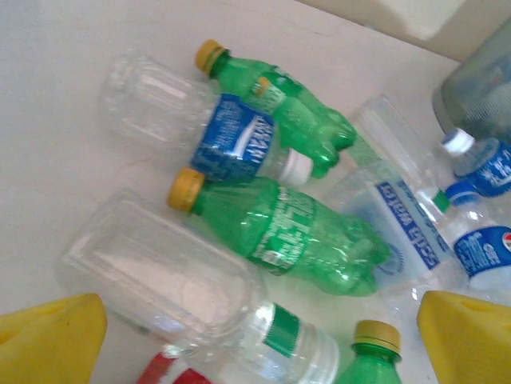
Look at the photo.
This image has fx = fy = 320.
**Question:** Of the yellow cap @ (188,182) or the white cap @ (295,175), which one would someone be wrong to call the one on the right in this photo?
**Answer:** the yellow cap

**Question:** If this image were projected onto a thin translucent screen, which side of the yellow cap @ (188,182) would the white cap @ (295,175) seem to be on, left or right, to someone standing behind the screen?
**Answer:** left

